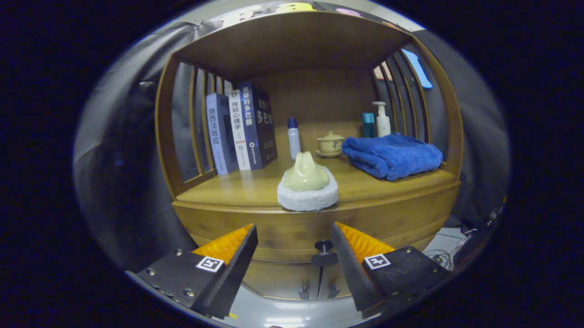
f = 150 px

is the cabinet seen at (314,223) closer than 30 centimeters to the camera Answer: Yes.
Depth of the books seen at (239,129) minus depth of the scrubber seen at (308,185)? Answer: 19.7 centimeters.
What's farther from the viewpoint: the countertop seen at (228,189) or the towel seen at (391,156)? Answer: The countertop.
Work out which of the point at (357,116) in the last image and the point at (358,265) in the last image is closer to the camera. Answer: The point at (358,265) in the last image.
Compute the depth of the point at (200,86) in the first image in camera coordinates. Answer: 29.0 centimeters.
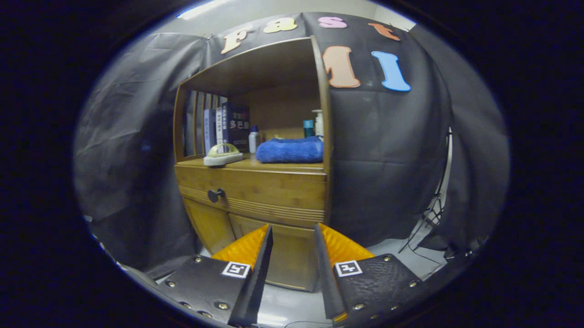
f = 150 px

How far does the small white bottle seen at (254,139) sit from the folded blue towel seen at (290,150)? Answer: 34.0 centimeters.
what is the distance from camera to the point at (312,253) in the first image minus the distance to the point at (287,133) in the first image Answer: -32.0 centimeters.
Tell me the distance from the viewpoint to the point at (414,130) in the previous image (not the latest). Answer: 27.8 centimeters.
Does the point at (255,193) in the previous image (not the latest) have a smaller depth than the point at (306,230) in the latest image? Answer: Yes.
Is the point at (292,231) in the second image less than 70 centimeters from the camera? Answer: Yes.
